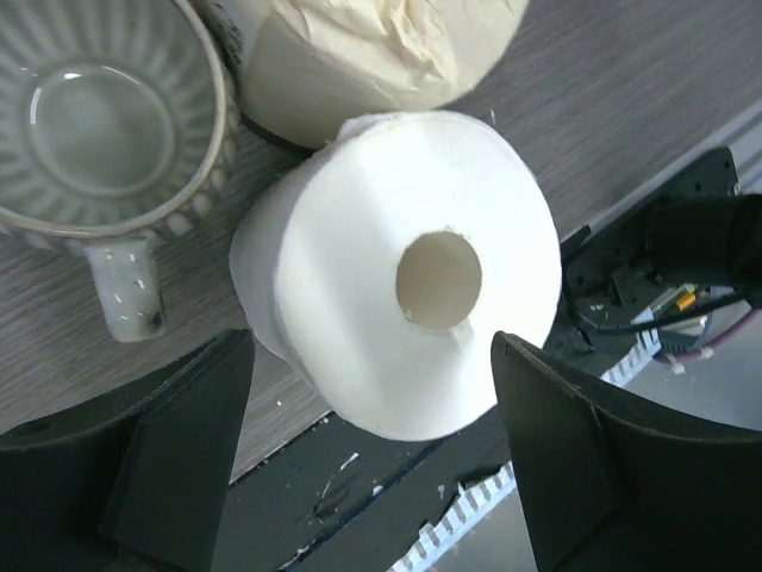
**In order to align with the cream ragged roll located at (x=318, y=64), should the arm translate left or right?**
left

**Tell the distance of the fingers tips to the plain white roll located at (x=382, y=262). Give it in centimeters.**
2.7

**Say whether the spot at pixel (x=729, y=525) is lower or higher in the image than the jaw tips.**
lower

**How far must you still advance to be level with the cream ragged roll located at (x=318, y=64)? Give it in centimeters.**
5.1

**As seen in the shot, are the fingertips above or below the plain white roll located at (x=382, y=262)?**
below

